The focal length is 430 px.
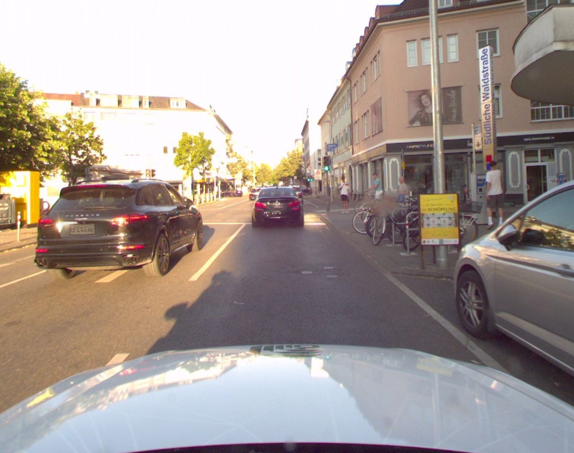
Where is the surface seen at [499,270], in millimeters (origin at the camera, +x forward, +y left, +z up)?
(3787, -1816, -363)

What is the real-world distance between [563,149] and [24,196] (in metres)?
26.4

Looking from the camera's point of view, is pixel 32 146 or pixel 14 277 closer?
pixel 14 277

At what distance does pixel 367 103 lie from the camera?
101 feet

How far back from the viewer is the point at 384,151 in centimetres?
2641

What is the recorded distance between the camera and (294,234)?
1302 centimetres

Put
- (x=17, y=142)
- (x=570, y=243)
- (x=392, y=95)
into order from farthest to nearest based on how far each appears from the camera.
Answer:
(x=392, y=95) → (x=17, y=142) → (x=570, y=243)

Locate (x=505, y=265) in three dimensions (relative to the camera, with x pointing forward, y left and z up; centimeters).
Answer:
(370, -182, -31)

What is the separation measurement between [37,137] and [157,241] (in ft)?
58.8

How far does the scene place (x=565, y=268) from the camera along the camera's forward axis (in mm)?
2957

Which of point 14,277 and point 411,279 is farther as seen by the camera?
point 14,277

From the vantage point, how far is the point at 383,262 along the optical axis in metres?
8.23

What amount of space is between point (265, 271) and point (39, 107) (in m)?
17.1

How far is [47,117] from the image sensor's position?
20612 mm

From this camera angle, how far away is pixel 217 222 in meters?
18.1

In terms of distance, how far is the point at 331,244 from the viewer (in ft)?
35.7

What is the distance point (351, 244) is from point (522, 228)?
722cm

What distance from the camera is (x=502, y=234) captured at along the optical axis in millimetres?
3604

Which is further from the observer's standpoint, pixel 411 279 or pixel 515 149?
pixel 515 149

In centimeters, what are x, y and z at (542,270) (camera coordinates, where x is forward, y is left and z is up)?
(322, -186, -30)

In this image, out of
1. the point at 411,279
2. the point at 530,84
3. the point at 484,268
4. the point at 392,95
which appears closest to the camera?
the point at 484,268

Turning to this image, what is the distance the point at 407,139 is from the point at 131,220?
71.0 feet

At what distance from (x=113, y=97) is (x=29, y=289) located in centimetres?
7906
